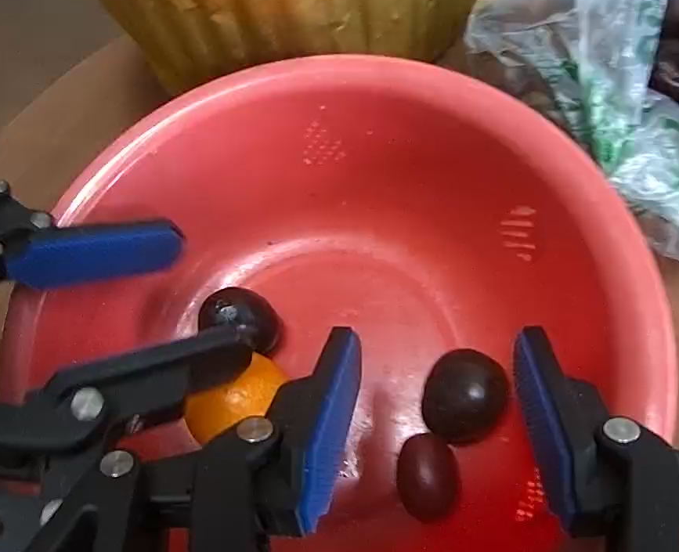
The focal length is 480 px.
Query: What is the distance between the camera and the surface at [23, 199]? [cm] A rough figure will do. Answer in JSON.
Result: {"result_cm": 23}
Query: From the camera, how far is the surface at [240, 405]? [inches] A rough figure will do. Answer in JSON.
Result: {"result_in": 5}
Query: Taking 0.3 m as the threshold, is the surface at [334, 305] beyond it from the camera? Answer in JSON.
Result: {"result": false}
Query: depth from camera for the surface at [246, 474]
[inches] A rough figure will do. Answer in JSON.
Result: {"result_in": 3}
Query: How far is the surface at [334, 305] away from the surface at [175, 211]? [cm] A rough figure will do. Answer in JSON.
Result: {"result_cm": 7}
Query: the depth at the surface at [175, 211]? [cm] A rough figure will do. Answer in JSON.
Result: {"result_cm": 17}
